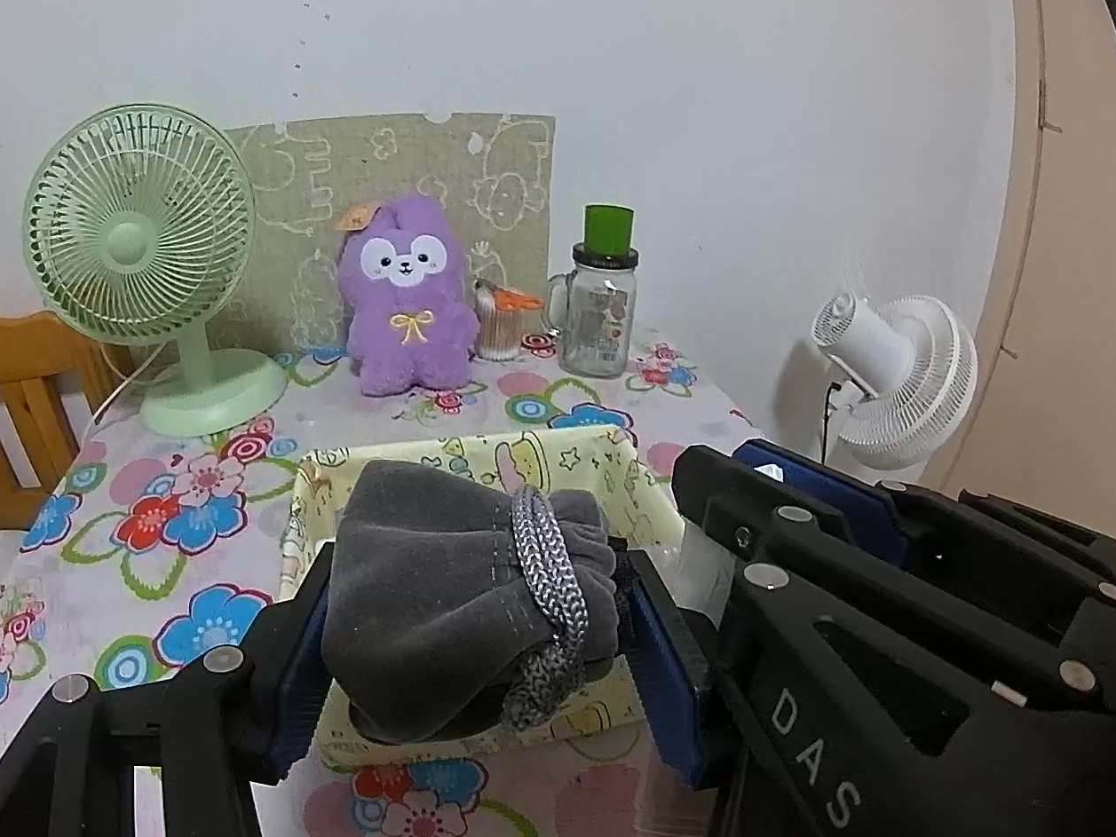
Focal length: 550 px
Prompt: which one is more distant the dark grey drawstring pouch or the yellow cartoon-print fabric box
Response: yellow cartoon-print fabric box

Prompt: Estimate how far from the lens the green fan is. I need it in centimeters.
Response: 34.8

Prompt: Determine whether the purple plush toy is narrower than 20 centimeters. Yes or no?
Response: Yes.

